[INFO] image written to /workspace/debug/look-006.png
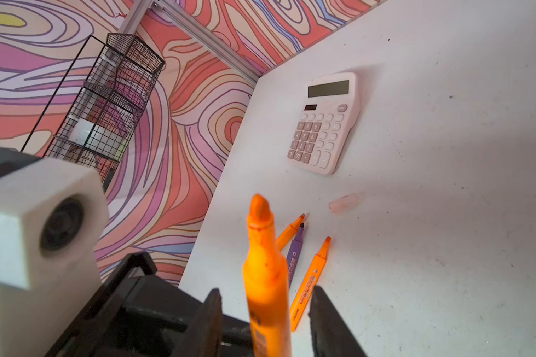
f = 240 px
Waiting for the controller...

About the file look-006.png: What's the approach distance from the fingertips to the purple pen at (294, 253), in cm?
18.5
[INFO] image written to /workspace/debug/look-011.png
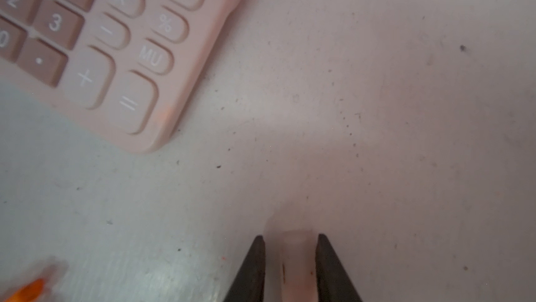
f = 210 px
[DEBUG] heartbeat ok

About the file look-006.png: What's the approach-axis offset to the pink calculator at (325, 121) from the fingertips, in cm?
30.3
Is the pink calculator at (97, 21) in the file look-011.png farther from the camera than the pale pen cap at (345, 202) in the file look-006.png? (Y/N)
N
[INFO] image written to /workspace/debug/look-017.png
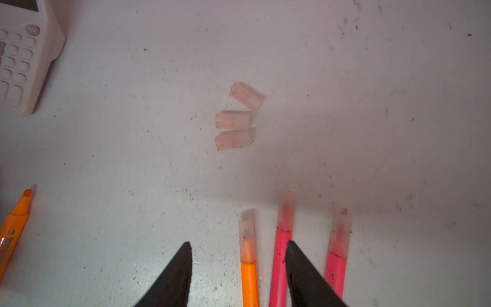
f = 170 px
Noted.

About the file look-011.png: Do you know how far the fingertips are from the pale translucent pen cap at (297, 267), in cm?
1.3
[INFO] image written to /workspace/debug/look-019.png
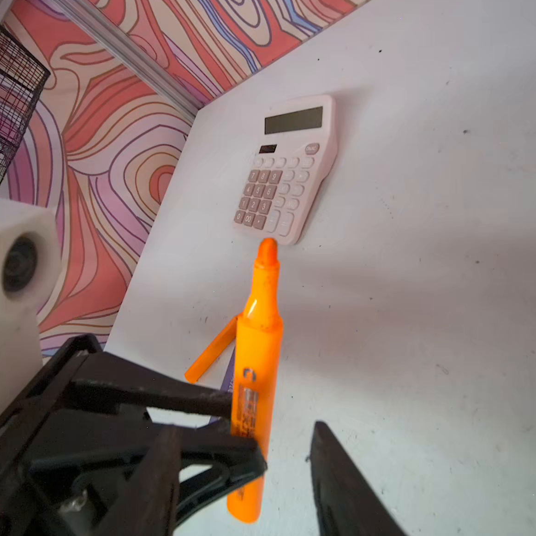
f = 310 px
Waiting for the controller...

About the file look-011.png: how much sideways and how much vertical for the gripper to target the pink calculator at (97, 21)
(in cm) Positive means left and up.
(7.8, 8.5)
